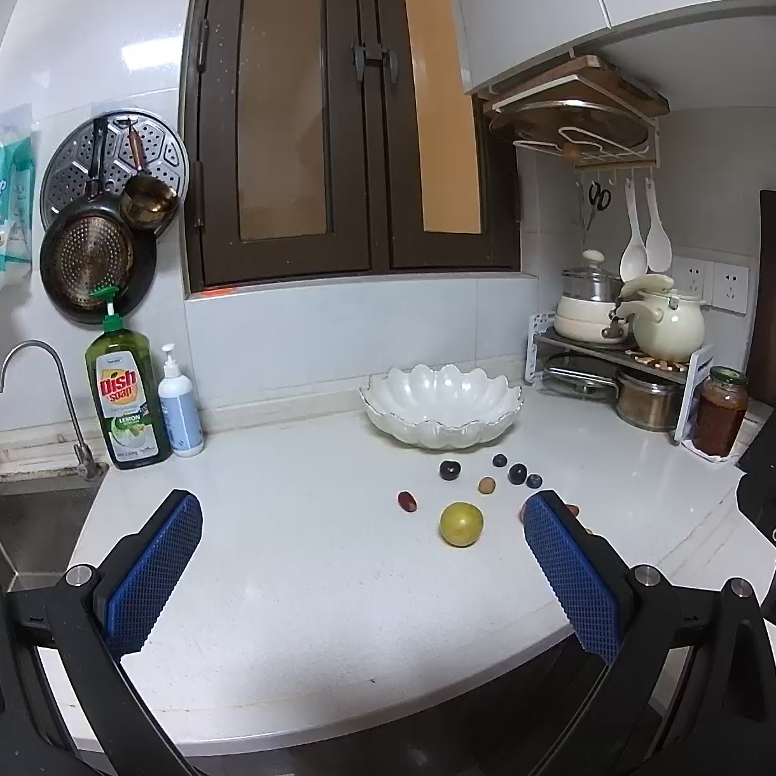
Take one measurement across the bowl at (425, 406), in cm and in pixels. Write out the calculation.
True size ≈ 27.2 cm
Edge pixels: (365, 405), (520, 408)
Size in the image = √((520 − 365)² + (408 − 405)²) = 155 px
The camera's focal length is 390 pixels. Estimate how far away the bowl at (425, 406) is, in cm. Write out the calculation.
Depth = focal length × true size ÷ size in the image = 390 × 27.2 ÷ 155 = 68.4 cm
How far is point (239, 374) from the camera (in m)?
0.703
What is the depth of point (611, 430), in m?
0.629
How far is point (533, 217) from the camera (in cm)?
83.2
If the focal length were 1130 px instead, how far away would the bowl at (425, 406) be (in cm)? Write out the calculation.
Depth = focal length × true size ÷ size in the image = 1130 × 27.2 ÷ 155 = 198.3 cm
